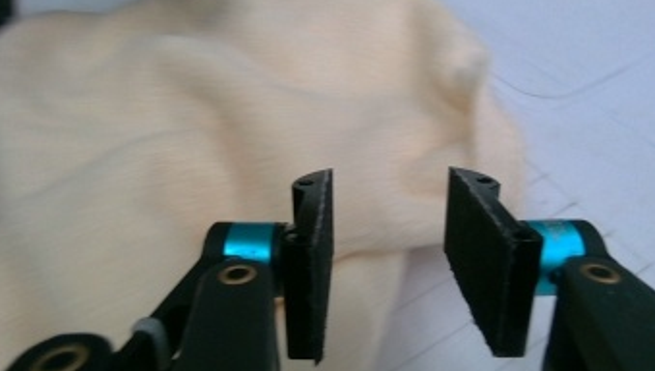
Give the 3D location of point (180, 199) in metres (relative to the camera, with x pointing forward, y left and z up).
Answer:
(0.190, 0.065, -0.006)

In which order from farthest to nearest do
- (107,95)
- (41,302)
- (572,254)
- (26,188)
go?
(107,95)
(26,188)
(41,302)
(572,254)

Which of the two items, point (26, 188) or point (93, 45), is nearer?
point (26, 188)

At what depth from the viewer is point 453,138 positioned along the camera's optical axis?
205 mm

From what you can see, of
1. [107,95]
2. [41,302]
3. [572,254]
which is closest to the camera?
[572,254]

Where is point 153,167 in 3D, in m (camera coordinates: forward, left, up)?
(0.194, 0.078, 0.008)

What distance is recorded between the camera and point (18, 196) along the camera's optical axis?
7.74 inches

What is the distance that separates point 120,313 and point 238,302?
12.4 centimetres

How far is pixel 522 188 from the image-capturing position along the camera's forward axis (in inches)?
7.60

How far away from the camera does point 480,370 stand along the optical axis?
150 millimetres

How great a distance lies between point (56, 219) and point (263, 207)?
88mm

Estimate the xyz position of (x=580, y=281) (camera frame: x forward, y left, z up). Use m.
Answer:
(0.066, -0.041, -0.015)

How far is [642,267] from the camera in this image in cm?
16.3

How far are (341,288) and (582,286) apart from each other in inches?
4.34

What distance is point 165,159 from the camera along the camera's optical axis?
195 mm

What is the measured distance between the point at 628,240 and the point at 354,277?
0.118m

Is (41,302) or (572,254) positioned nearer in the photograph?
(572,254)

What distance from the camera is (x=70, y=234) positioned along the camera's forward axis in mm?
181

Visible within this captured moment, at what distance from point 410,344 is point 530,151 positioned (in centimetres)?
11.6

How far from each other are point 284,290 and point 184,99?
16.9cm

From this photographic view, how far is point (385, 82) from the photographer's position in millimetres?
231

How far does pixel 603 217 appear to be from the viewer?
0.180 meters

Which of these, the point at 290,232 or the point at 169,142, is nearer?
the point at 290,232
